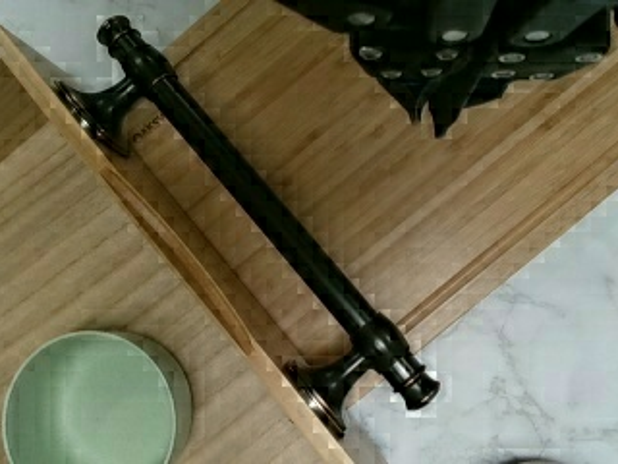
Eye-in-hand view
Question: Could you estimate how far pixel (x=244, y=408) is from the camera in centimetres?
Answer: ~41.6 cm

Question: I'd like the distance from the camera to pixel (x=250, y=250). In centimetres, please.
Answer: ~44.0 cm

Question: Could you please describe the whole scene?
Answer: A dark metal bar handle with flared mounts runs diagonally across the view, attached to the edge of a wooden piece. Around it are wooden surfaces, a pale green round bowl at the lower left and a white marble-patterned surface. A black object with rows of metallic-looking dots hangs into view at the top right.

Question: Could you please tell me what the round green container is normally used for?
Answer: Holding food

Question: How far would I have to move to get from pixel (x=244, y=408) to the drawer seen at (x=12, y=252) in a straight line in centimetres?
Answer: ~20.6 cm

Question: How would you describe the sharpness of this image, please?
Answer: Somewhat soft, with blocky compression artifacts

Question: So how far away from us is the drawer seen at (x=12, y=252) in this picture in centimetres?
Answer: ~44.3 cm

